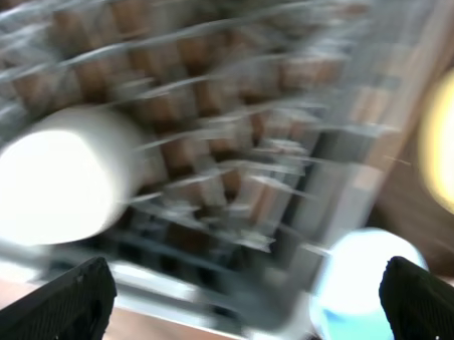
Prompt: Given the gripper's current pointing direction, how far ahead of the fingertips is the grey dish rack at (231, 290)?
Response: about 111 mm

